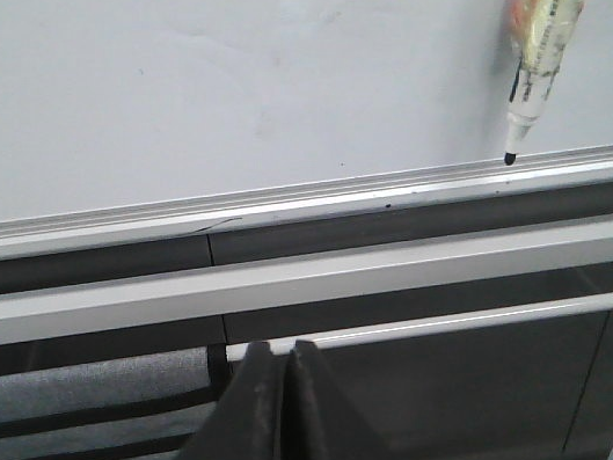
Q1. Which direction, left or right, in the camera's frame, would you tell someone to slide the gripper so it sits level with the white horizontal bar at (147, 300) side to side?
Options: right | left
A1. left

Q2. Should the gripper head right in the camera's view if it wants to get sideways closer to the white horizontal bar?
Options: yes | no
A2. no

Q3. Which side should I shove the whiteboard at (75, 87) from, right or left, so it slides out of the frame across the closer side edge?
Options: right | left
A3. right

